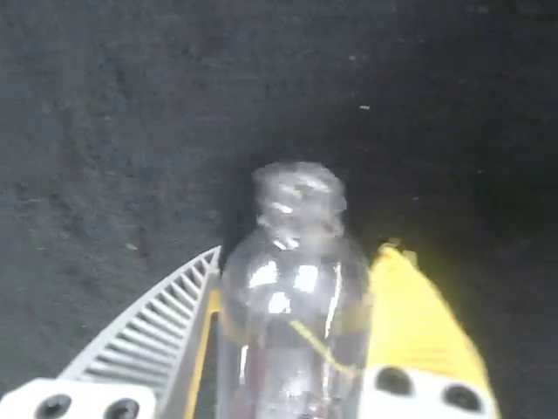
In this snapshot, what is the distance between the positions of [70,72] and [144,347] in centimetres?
8.4

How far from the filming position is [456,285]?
122mm

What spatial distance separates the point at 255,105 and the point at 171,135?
1.08 inches

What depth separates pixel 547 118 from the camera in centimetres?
10.2

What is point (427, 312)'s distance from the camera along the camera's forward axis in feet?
0.320

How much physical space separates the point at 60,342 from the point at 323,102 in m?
0.134

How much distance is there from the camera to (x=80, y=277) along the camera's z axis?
0.468ft

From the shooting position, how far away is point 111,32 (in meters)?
0.113

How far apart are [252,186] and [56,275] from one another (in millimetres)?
82

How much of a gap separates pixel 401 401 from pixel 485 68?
8.2cm

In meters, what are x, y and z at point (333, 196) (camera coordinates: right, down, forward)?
(0.018, -0.002, 0.112)

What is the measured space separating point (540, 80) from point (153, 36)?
102 millimetres

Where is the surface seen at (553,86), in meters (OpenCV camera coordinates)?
(0.071, -0.030, 0.099)

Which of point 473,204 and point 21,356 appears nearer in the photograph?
point 473,204

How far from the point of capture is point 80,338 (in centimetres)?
15.3

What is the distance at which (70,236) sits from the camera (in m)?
0.138

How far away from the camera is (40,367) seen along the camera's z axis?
0.531 feet

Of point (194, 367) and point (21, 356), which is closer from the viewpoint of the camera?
point (194, 367)

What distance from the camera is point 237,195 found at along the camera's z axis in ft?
0.401

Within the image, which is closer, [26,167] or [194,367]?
[194,367]

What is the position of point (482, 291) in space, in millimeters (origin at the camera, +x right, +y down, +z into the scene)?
(65, 26, 121)
